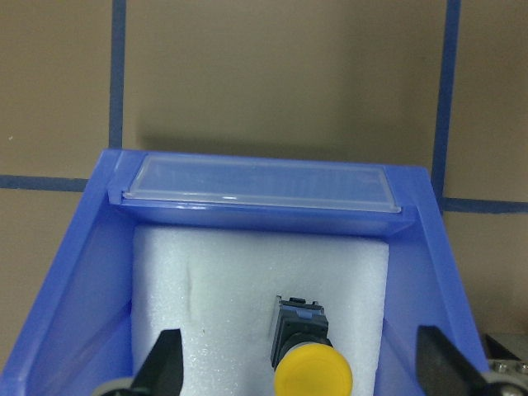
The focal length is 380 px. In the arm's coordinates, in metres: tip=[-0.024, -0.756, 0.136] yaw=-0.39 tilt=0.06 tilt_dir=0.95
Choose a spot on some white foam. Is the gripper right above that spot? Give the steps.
White foam: pixel (247, 273)
Going straight down, the gripper lands at: (283, 277)
Gap right in the image ~ -0.024 m
Gap up in the image ~ 0.003 m
Image right, in the arm's axes = (cos(yaw), sin(yaw)) = (cos(-0.39), sin(-0.39)) = (0.925, -0.380)
Image up, in the arm's axes = (-sin(yaw), cos(yaw)) = (0.380, 0.925)
Move = gap right * image right + gap up * image up = -0.024 * (0.925, -0.380) + 0.003 * (0.380, 0.925) = (-0.021, 0.012) m
Target = tip + move = (-0.024, -0.756) + (-0.021, 0.012) = (-0.045, -0.744) m
Distance to move = sqrt((-0.021)**2 + 0.012**2) = 0.024 m
Lined up (within 0.02 m)? 0.024 >= 0.02, so no
